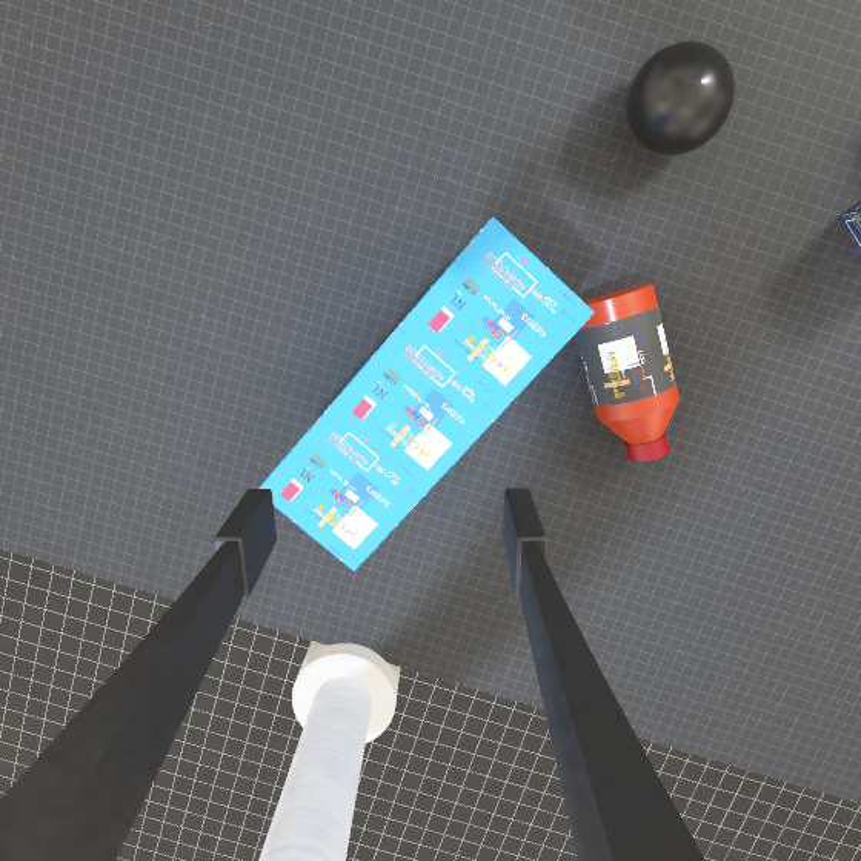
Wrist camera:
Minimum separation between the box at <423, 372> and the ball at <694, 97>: 117 millimeters
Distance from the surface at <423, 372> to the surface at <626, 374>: 159 millimeters
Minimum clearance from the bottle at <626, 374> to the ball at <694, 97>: 86 millimeters
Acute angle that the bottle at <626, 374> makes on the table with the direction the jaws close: 73 degrees
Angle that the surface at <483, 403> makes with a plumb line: 90 degrees
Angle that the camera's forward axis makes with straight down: 12 degrees
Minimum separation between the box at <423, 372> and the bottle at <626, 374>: 7 millimeters
